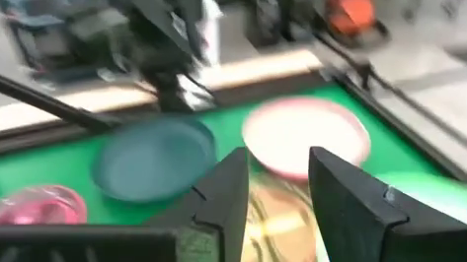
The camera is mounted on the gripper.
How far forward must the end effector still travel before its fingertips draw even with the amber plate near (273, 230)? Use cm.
Approx. 22.4 centimeters.
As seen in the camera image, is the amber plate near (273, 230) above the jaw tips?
No.
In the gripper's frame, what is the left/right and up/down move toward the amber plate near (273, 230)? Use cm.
Right 2.3 centimeters, then down 23.1 centimeters.
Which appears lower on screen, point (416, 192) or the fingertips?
Point (416, 192).
